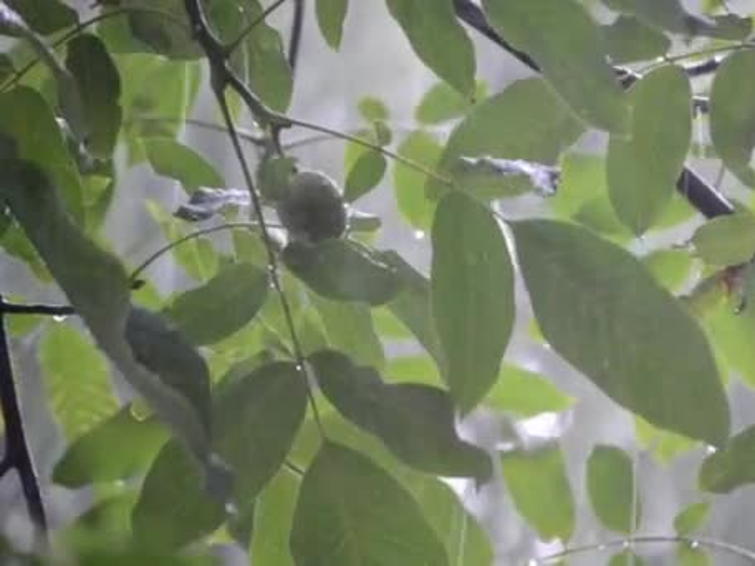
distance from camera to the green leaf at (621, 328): 38.8 inches
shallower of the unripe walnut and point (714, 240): the unripe walnut
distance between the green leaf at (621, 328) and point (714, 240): 10.9 inches
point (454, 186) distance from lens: 40.9 inches
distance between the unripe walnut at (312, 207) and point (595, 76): 7.3 inches
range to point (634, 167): 43.3 inches
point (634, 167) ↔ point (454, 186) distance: 4.8 inches
